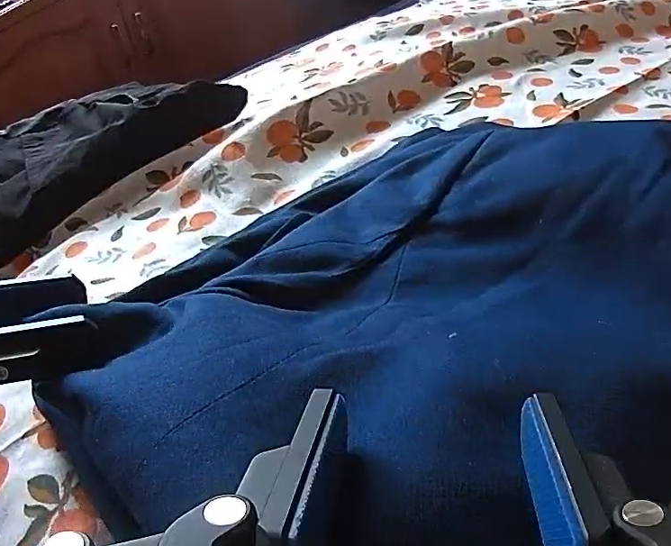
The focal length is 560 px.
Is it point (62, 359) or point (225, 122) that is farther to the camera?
point (225, 122)

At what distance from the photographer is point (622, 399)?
0.459 feet

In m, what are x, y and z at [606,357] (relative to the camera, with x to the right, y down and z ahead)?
(0.079, 0.025, 0.153)

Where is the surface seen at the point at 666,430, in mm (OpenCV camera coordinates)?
(91, 45, 135)

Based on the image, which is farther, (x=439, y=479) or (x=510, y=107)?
(x=510, y=107)

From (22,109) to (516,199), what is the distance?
39.82 inches

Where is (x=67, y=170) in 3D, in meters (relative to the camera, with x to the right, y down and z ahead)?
(-0.237, -0.086, 0.450)

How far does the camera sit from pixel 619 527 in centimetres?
6.6

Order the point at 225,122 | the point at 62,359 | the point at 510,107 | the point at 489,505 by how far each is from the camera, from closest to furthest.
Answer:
1. the point at 489,505
2. the point at 62,359
3. the point at 510,107
4. the point at 225,122

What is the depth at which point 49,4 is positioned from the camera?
87.6 cm

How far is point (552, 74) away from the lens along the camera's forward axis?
1.413 ft

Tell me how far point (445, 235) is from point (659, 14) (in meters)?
0.439

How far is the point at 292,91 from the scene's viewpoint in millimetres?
561

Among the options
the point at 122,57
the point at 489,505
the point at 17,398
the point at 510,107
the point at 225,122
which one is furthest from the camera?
the point at 122,57

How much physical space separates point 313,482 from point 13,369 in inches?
5.18

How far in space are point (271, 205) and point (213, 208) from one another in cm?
4.5

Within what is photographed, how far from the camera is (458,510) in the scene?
4.46 inches

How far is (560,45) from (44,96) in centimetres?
91.2

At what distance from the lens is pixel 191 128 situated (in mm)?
498

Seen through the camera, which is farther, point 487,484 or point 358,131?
point 358,131

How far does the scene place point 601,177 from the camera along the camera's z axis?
0.730ft

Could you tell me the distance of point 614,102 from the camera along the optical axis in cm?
37.1

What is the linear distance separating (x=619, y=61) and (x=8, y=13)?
992 mm
